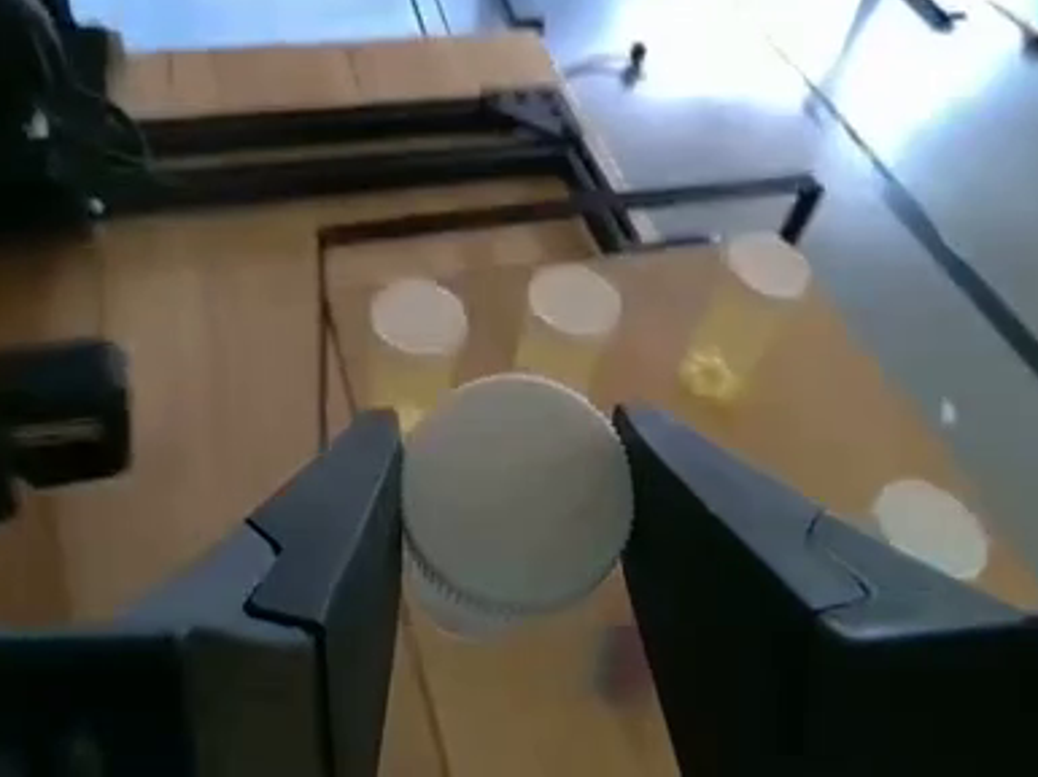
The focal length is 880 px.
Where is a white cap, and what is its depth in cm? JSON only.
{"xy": [572, 295], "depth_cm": 25.2}
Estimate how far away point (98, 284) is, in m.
0.501
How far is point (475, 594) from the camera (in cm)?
9.1
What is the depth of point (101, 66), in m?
0.590
